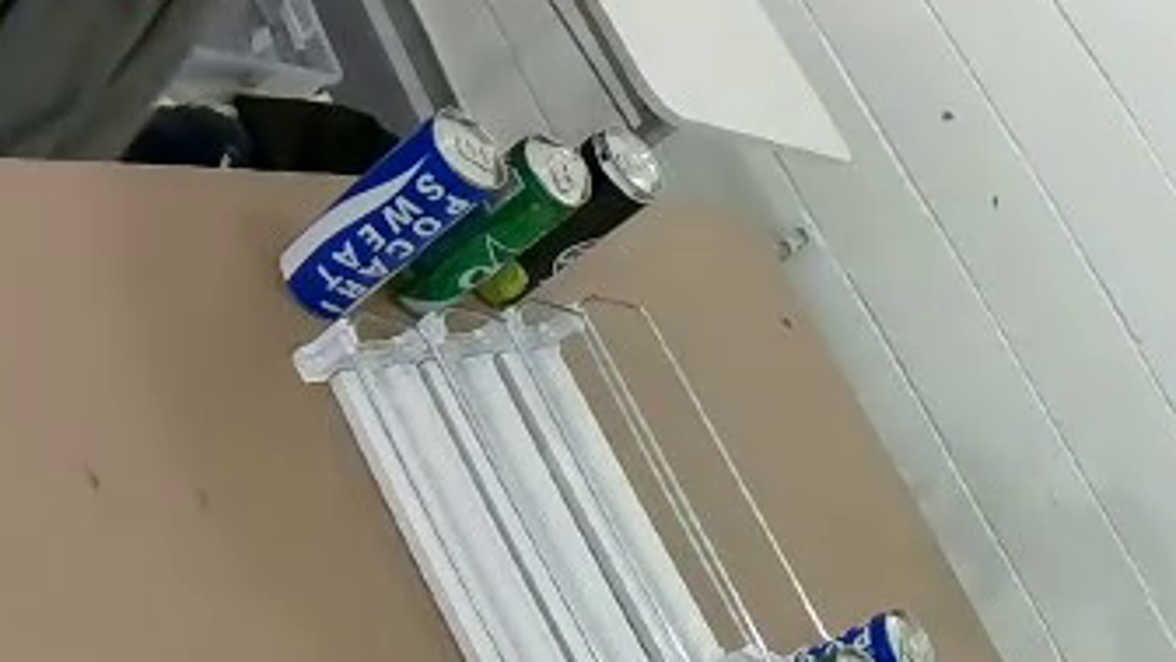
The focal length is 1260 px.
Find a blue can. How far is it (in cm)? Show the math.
Pixel: (435, 176)
Edges: (358, 179), (422, 253)
Span in the image = √((422 − 358)² + (253 − 179)²) = 98 px
Actual span ≈ 5.2 cm
Depth = focal length × actual span / span in the image = 1260 × 5.2 / 98 = 66.9 cm
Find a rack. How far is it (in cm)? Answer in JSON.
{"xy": [551, 523], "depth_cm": 73.6}
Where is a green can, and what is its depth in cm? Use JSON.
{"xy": [551, 183], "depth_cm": 69.2}
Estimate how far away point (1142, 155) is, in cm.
203.4
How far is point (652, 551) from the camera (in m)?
0.810
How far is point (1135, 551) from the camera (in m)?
2.058
